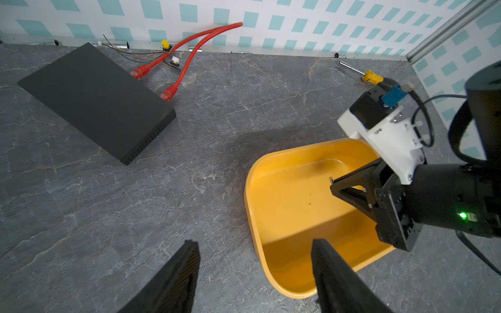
Could a parallel gripper set to 5 centimetres close around the black box? True or false? Answer: False.
